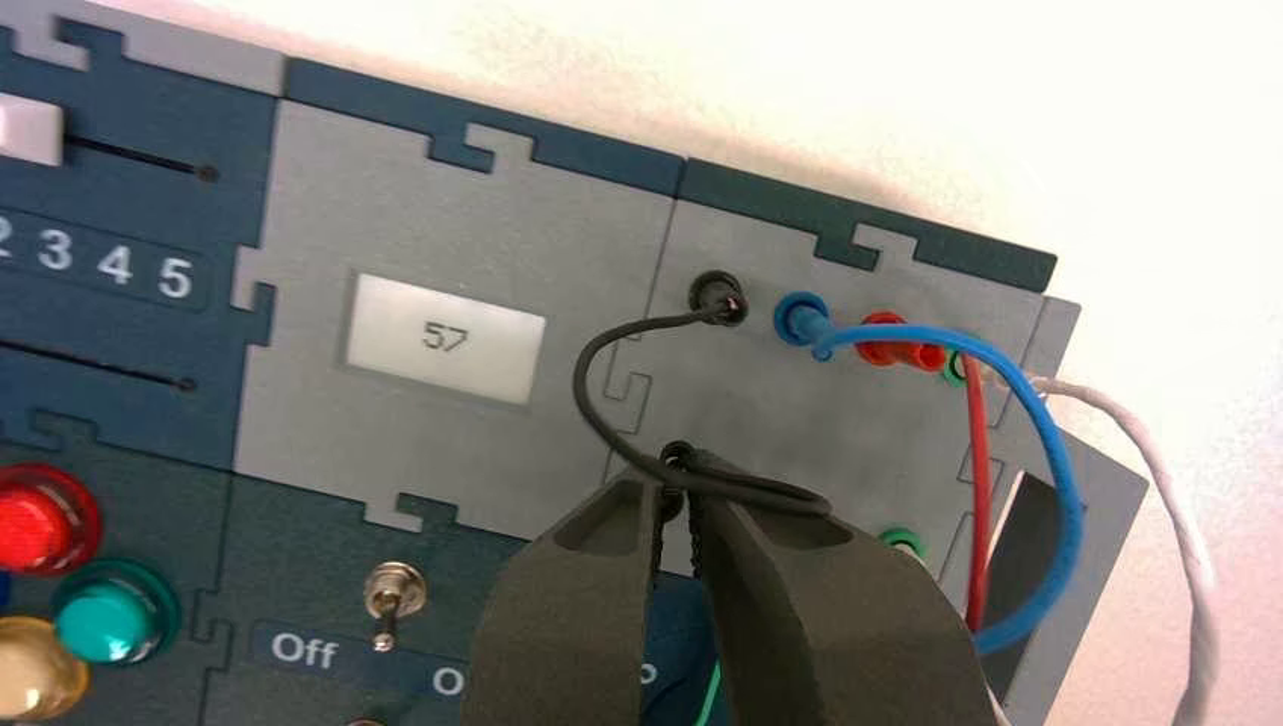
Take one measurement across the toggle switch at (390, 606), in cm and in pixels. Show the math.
Actual span: about 1.5 cm
Edge pixels: (368, 610), (426, 600)
Span in the image = sqrt((426 - 368)^2 + (610 - 600)^2) = 59 px
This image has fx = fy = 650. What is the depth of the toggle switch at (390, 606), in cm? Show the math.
Distance = focal length * actual span / span in the image = 650 * 1.5 / 59 = 16.5 cm
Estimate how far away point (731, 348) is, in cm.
16.8
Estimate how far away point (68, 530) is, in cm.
17.3
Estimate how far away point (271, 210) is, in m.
0.160
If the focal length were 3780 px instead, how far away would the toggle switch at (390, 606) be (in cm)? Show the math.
Distance = focal length * actual span / span in the image = 3780 * 1.5 / 59 = 96.1 cm
